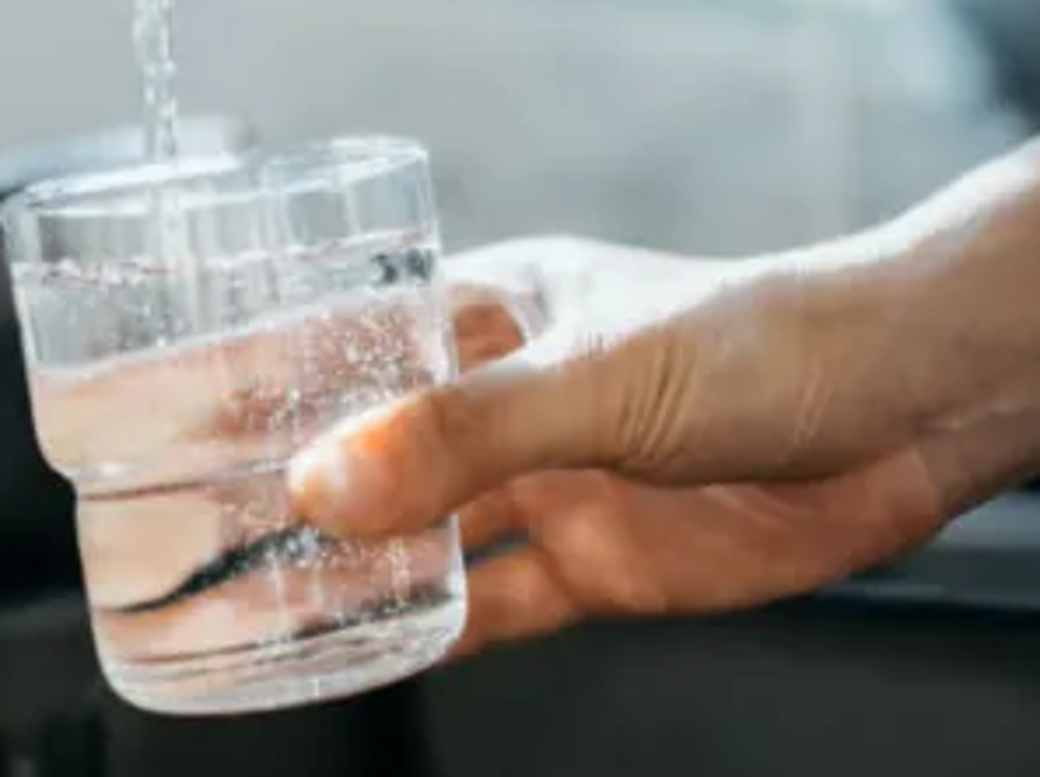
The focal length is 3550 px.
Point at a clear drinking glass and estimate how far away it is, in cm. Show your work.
Position in the image: (229, 404)
Opposite edges: (215, 159), (264, 705)
Size in pixels = √((264 − 215)² + (705 − 159)²) = 548 px
Real size ≈ 9.6 cm
Distance = focal length × real size ÷ size in pixels = 3550 × 9.6 ÷ 548 = 62.2 cm
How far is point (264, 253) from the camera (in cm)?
61.7
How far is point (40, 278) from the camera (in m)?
0.627
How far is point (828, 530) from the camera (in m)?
0.748
